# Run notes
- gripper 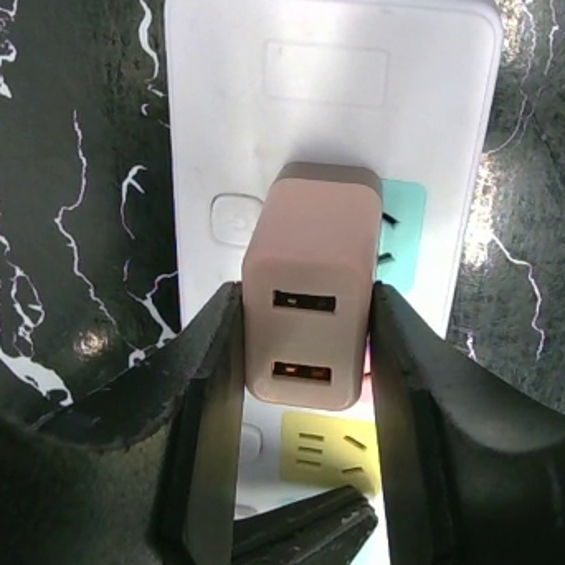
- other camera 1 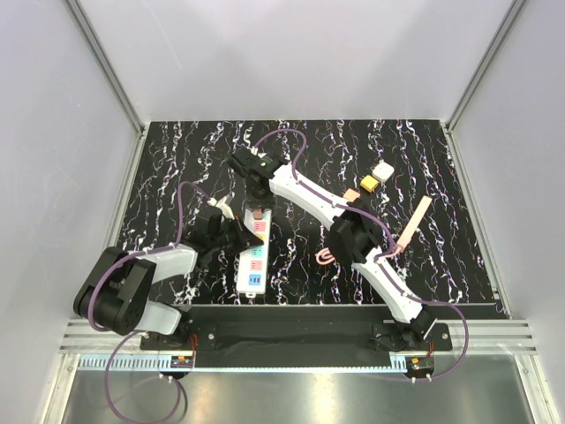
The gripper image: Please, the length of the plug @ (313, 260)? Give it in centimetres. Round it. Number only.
6

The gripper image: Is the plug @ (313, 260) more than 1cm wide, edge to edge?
yes

